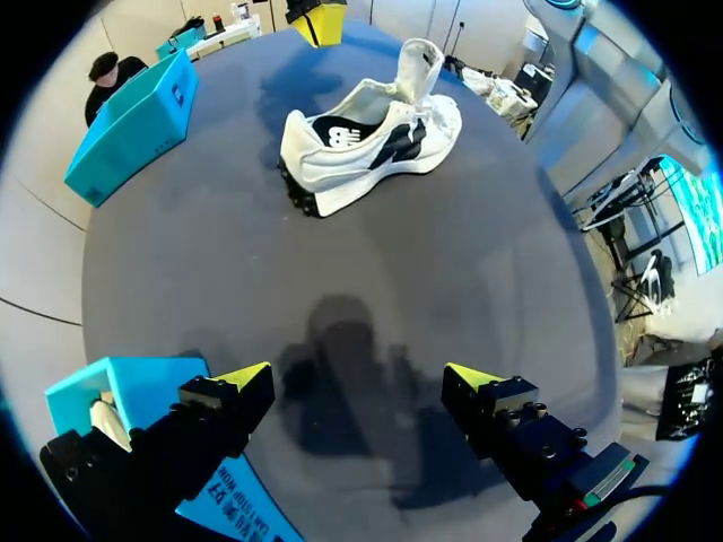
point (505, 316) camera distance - 0.26m.
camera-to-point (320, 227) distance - 0.28m.
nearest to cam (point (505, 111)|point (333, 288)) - Point (333, 288).
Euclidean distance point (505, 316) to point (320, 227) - 0.25m.
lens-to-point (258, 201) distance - 0.28m.
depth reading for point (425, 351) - 0.24m.
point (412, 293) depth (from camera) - 0.26m.
